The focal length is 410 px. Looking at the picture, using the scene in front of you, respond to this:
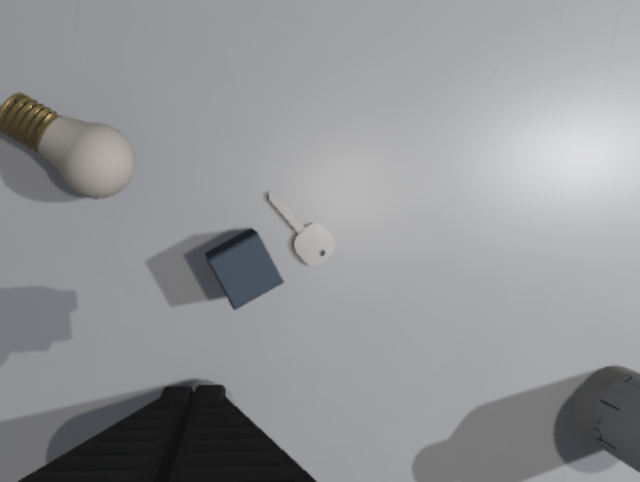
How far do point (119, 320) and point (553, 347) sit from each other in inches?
12.17

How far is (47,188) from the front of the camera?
8.96 inches

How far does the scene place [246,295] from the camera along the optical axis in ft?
0.783

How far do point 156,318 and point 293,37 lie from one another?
20.3 cm

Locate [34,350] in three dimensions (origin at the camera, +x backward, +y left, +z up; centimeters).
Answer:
(-23.7, 18.0, -7.0)

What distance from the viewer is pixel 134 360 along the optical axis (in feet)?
0.840

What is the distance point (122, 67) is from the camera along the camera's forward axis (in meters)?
0.233

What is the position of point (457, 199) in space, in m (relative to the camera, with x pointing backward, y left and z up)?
(-0.309, -0.091, 0.030)

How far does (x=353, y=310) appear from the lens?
0.296 metres

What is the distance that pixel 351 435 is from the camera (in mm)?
306

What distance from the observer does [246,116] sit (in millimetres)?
259

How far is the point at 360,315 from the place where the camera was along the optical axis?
298 millimetres
